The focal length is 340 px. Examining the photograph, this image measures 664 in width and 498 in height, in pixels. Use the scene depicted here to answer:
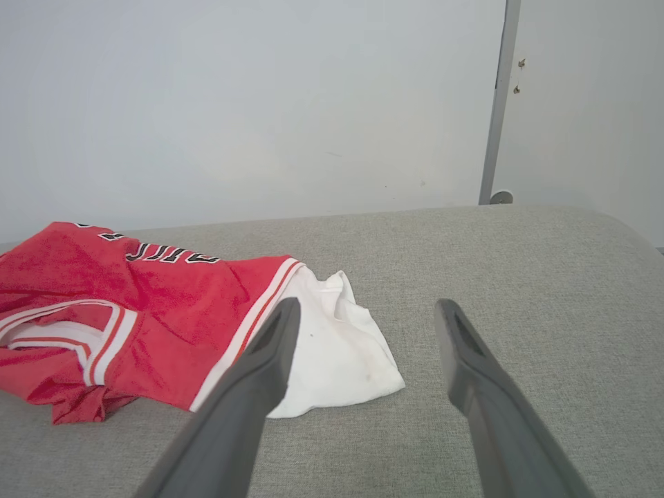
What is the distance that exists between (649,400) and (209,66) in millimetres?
592

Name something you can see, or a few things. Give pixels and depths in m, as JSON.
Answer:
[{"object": "white sleeve", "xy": [336, 353], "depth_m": 0.241}]

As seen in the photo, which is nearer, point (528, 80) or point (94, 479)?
point (94, 479)

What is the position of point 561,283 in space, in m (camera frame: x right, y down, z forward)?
(0.208, 0.032, 0.292)

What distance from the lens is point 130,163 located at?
0.587 metres

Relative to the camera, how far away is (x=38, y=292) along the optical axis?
281mm

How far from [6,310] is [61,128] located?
402 millimetres

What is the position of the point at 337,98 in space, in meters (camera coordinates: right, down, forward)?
(0.008, -0.219, 0.499)

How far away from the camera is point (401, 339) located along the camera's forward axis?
266mm

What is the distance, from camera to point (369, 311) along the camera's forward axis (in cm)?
29.1

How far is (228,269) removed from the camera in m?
0.284

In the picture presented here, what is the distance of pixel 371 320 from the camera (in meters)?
0.261

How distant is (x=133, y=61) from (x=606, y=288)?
2.068 ft

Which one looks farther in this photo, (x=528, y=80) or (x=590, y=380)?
(x=528, y=80)

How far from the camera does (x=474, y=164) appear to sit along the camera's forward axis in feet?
1.775

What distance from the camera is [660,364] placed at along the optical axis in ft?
0.730

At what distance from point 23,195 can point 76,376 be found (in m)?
0.589
